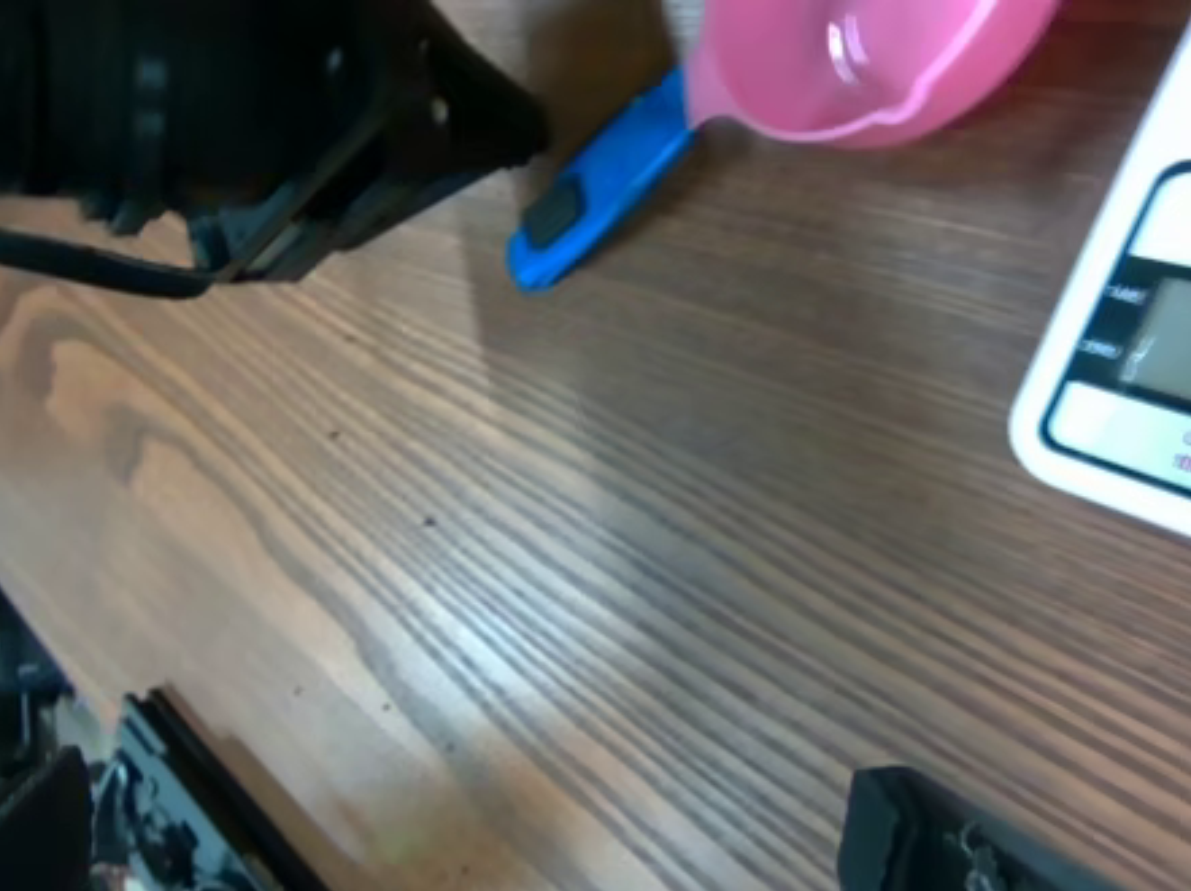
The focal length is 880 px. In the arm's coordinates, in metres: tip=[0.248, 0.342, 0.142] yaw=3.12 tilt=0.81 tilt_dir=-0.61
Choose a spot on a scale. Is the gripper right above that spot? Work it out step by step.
Scale: at (1181, 417)
Where the gripper would land: (900, 626)
Gap right in the picture ≈ 0.054 m
Gap up in the picture ≈ 0.047 m
Picture right, in the arm's axes = (cos(yaw), sin(yaw)) = (cos(3.12), sin(3.12)) = (-1.000, 0.022)
Picture up, in the arm's axes = (-sin(yaw), cos(yaw)) = (-0.022, -1.000)
Move = gap right × picture right + gap up × picture up = 0.054 × (-1.000, 0.022) + 0.047 × (-0.022, -1.000) = (-0.055, -0.046) m
Target = tip + move = (0.248, 0.342) + (-0.055, -0.046) = (0.193, 0.296) m
Length of the move = √((-0.055)² + (-0.046)²) = 0.072 m
Lined up (within 0.02 m)? 0.072 ≥ 0.02, so no
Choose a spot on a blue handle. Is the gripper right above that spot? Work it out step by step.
Blue handle: at (641, 144)
Where the gripper would land: (900, 626)
Gap right in the picture ≈ -0.064 m
Gap up in the picture ≈ 0.126 m
Picture right, in the arm's axes = (cos(yaw), sin(yaw)) = (cos(3.12), sin(3.12)) = (-1.000, 0.022)
Picture up, in the arm's axes = (-sin(yaw), cos(yaw)) = (-0.022, -1.000)
Move = gap right × picture right + gap up × picture up = -0.064 × (-1.000, 0.022) + 0.126 × (-0.022, -1.000) = (0.061, -0.127) m
Target = tip + move = (0.248, 0.342) + (0.061, -0.127) = (0.309, 0.215) m
Length of the move = √(0.061² + (-0.127)²) = 0.141 m
Lined up (within 0.02 m)? 0.141 ≥ 0.02, so no
